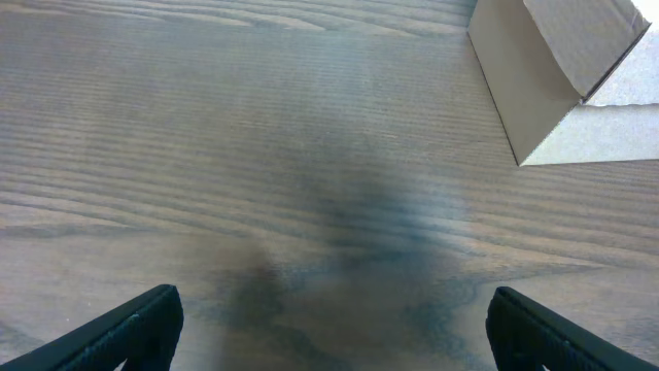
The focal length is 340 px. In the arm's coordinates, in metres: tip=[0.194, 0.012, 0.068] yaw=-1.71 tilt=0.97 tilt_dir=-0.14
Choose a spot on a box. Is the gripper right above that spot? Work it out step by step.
Box: pixel (568, 51)
Where the gripper would land: (328, 333)
Offset right in the image ≈ 0.112 m
Offset up in the image ≈ 0.117 m
Image right, in the arm's axes = (cos(yaw), sin(yaw)) = (cos(-1.71), sin(-1.71)) = (-0.139, -0.990)
Image up, in the arm's axes = (-sin(yaw), cos(yaw)) = (0.990, -0.139)
Move = offset right × image right + offset up × image up = 0.112 × (-0.139, -0.990) + 0.117 × (0.990, -0.139) = (0.100, -0.127) m
Target = tip + move = (0.194, 0.012) + (0.100, -0.127) = (0.294, -0.115) m
Distance to move = √(0.100² + (-0.127)²) = 0.162 m
Lined up (within 0.02 m)? 0.162 ≥ 0.02, so no
